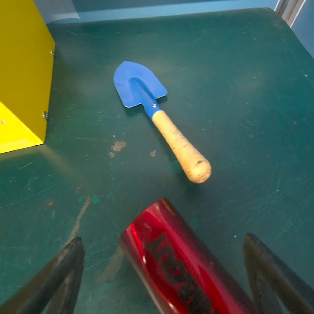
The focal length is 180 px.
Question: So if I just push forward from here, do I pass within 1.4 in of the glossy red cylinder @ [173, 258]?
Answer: yep

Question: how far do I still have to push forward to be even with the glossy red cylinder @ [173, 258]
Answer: About 0.3 in, forward only.

